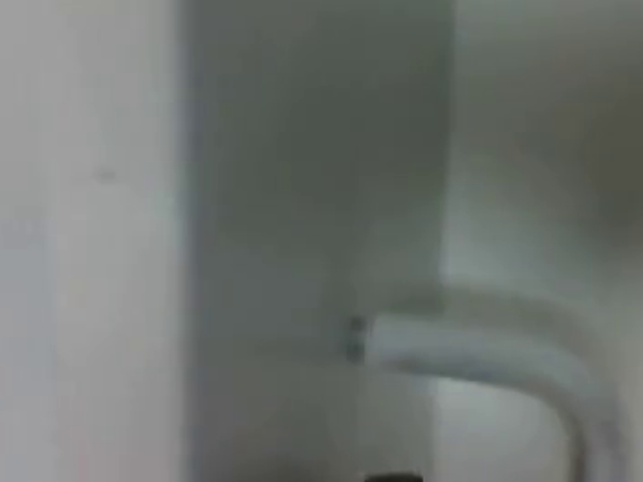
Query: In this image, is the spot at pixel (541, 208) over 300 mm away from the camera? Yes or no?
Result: no
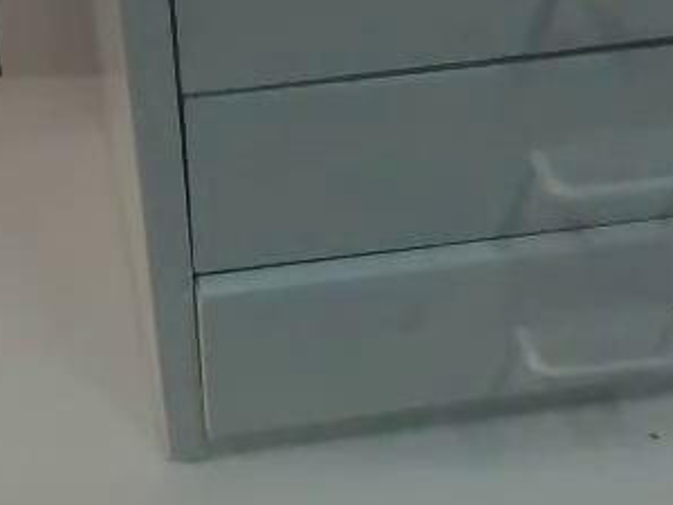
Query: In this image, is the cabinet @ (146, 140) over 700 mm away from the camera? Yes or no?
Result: no
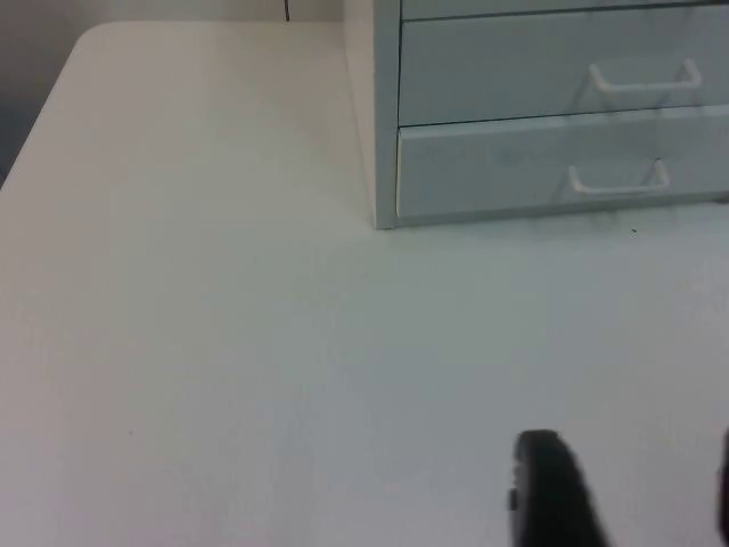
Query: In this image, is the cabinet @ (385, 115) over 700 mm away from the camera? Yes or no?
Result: no
